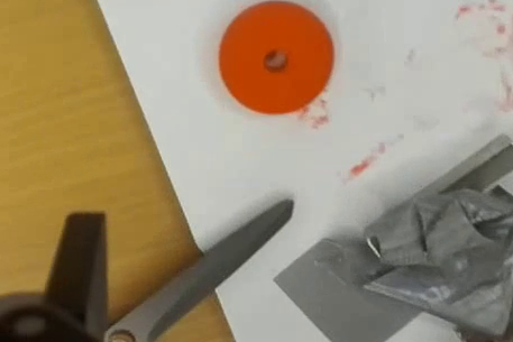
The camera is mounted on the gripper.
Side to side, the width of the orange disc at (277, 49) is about 4 cm.
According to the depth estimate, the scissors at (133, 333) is 31 cm from the camera.
